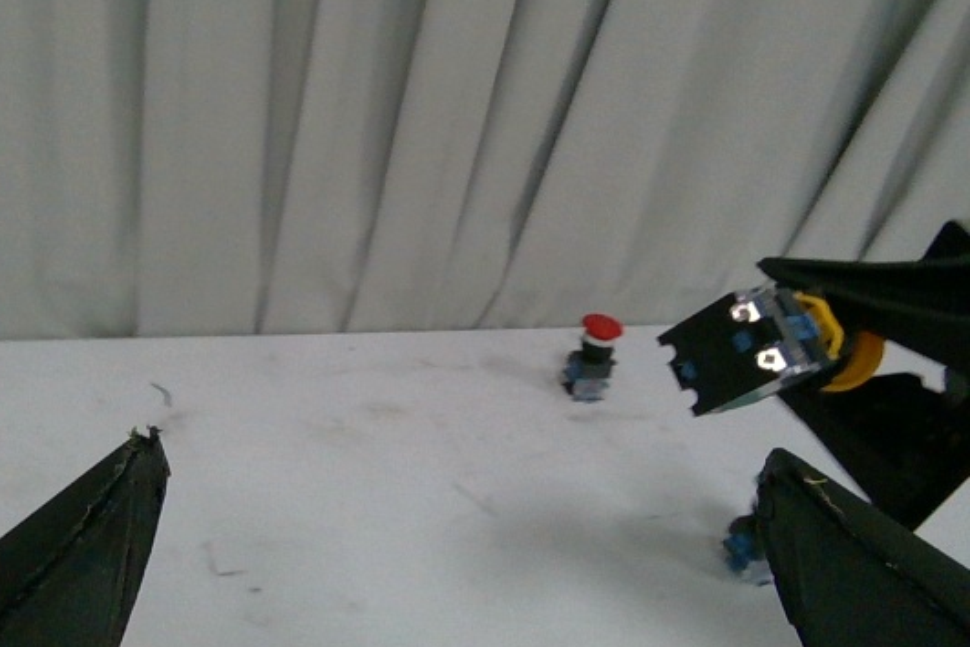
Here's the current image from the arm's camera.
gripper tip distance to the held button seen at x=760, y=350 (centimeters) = 17
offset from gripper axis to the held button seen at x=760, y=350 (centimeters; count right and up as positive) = (11, -7)
